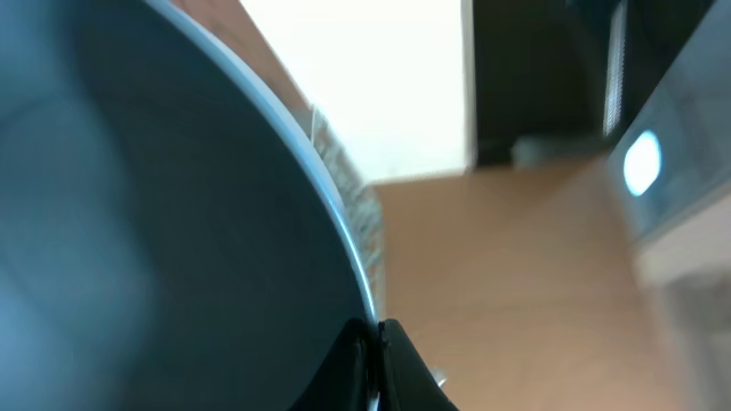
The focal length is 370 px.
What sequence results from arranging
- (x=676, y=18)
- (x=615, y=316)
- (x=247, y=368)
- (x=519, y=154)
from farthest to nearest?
(x=519, y=154)
(x=615, y=316)
(x=676, y=18)
(x=247, y=368)

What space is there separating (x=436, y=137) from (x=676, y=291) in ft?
2.380

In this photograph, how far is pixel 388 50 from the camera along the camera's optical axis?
73.7 cm

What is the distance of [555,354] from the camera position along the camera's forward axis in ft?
3.105

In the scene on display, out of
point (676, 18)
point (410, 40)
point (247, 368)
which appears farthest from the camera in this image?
point (676, 18)

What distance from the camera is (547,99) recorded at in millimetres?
944

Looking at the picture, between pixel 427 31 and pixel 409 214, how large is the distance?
0.609 m

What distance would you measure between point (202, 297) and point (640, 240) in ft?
3.852

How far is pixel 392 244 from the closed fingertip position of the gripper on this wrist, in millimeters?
1075

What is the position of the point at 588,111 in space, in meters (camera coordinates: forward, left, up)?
(0.998, -0.597, 0.258)

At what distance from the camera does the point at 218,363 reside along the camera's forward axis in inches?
4.98

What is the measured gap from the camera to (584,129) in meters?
1.072

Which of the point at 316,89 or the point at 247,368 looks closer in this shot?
the point at 247,368

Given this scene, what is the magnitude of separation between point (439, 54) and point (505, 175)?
0.541 meters

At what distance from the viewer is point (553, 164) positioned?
44.43 inches

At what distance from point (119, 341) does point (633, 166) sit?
1.244m

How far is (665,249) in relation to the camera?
0.959m

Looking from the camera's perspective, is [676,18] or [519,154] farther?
[519,154]

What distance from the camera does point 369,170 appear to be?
121.0 cm

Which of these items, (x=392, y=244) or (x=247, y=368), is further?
(x=392, y=244)

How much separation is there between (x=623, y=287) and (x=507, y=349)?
34.3 cm

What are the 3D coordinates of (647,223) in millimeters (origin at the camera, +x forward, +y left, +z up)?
(1001, -759, -46)

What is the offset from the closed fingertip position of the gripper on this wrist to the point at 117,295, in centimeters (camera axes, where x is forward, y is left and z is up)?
(3.4, 8.8, 0.2)

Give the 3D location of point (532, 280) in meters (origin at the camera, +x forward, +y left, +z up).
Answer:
(1.026, -0.456, -0.205)

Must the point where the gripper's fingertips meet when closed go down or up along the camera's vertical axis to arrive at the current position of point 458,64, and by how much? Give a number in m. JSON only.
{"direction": "up", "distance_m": 0.332}

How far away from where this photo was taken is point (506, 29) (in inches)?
28.91

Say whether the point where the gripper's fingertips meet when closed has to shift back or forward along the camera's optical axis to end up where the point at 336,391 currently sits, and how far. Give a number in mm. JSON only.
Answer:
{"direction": "back", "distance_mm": 36}
